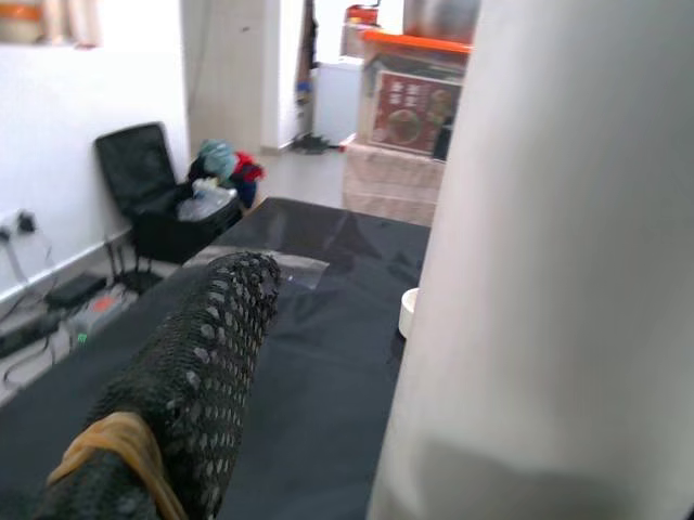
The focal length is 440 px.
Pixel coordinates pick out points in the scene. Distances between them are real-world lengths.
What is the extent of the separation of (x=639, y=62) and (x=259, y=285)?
0.284 feet

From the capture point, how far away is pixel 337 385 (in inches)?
14.54

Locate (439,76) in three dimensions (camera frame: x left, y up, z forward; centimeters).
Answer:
(-22.9, 44.3, 107.3)

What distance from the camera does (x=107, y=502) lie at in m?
0.066

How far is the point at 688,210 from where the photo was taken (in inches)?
3.26

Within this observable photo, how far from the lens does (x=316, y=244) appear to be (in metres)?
0.611

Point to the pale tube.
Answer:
[553, 272]

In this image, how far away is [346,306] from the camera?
47.7 cm

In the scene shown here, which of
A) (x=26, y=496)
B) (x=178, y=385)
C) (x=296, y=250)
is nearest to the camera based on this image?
(x=178, y=385)

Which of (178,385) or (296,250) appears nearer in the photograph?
(178,385)

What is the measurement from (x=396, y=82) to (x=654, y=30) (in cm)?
109.8

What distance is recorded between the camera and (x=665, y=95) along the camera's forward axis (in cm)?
8.1

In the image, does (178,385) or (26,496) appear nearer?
(178,385)

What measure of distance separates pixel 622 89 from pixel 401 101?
109.8cm

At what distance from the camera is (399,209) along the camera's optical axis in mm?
1202

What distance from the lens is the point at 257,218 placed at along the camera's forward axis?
0.681 meters

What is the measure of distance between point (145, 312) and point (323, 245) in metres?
0.250

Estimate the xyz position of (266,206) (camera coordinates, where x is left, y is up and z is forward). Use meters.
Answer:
(0.132, 0.084, 0.725)
